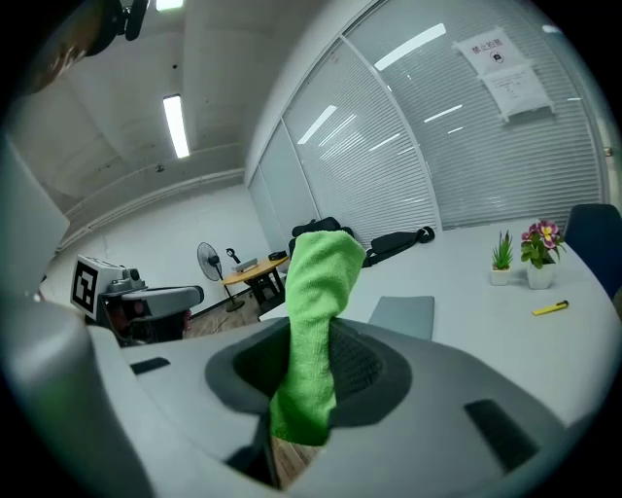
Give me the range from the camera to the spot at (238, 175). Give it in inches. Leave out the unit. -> 118.1
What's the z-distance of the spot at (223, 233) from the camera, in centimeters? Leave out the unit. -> 300.0
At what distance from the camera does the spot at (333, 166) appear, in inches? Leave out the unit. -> 46.2
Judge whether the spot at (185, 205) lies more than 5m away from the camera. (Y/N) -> N
